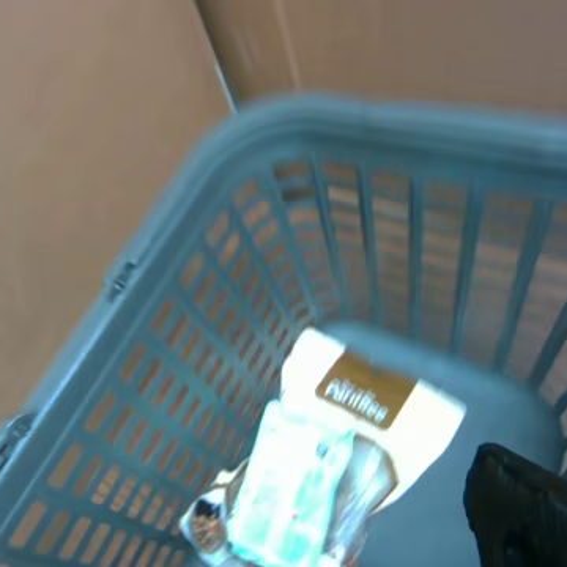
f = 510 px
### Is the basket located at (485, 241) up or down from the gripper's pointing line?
In the end effector's frame, the vertical direction toward the basket located at (485, 241) is down.

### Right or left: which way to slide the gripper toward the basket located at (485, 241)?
To grasp the basket located at (485, 241), the jaws have to slide right.

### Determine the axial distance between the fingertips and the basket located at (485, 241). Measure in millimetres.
To be level with the basket located at (485, 241), the gripper must still advance 215 mm.

